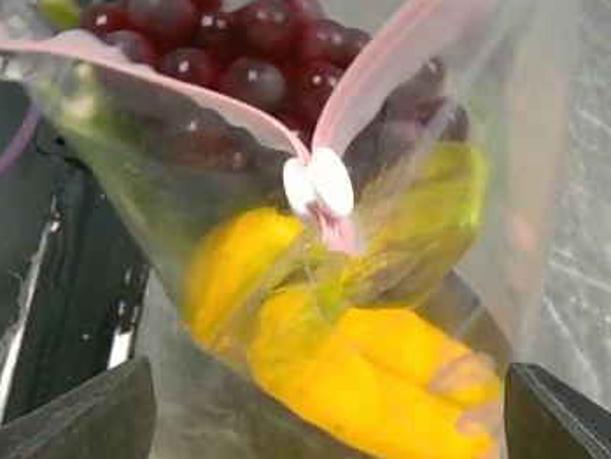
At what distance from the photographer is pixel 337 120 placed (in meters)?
0.175

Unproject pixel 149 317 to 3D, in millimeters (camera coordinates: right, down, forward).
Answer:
(-94, 54, 465)

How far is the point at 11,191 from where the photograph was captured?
47.5 cm

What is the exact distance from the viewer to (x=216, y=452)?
438mm

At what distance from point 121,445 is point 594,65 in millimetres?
601

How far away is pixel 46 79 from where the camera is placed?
0.228 meters

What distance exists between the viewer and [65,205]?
47.9cm

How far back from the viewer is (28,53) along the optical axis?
0.730ft

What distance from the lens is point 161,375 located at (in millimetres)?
452

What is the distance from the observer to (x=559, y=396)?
117mm

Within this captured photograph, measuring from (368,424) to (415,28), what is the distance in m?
0.161

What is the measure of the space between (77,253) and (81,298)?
0.095 ft

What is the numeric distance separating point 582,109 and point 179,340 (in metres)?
0.373

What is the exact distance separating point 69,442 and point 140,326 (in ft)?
1.188

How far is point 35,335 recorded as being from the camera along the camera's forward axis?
444 millimetres

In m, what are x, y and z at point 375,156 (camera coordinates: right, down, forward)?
(0.017, -0.018, 0.188)

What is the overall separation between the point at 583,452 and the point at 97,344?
393mm

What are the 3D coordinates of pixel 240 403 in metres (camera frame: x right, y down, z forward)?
(-0.039, 0.105, 0.453)
